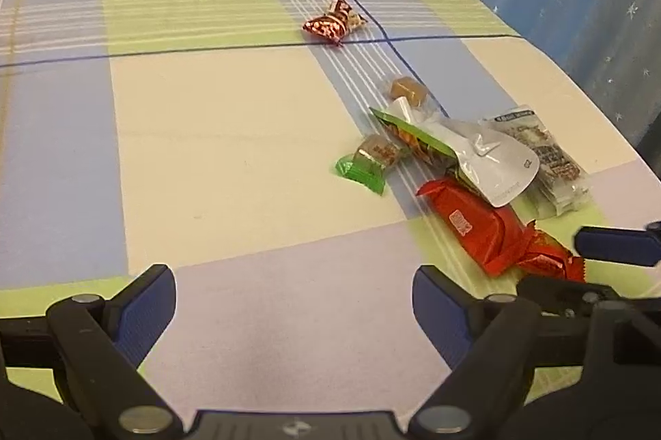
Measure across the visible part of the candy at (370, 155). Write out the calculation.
Actual span ≈ 3.1 cm
Opposite edges: (357, 181), (381, 135)
Span in the image = √((381 - 357)² + (181 - 135)²) = 52 px
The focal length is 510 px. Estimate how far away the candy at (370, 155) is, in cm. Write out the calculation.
Distance from the camera = focal length × actual span / span in the image = 510 × 3.1 / 52 = 30.4 cm
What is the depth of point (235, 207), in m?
0.259
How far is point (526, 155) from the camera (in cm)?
26.4
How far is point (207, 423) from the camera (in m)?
0.059
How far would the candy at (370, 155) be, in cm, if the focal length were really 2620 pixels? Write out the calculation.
Distance from the camera = focal length × actual span / span in the image = 2620 × 3.1 / 52 = 156.2 cm
